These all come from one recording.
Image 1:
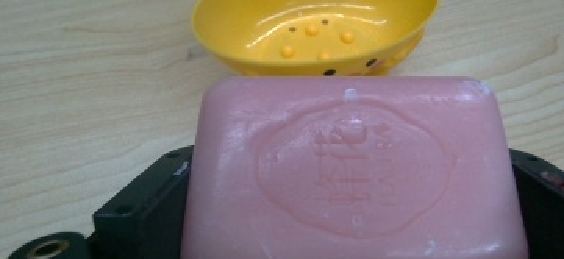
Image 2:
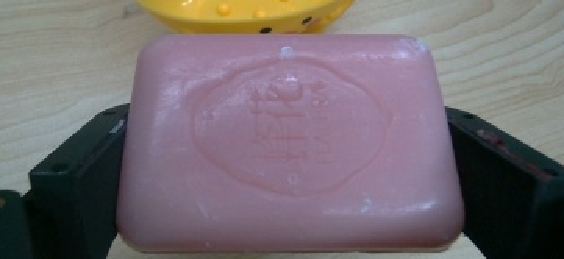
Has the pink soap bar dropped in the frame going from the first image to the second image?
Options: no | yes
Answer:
no
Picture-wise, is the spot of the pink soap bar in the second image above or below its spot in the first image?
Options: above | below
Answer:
above
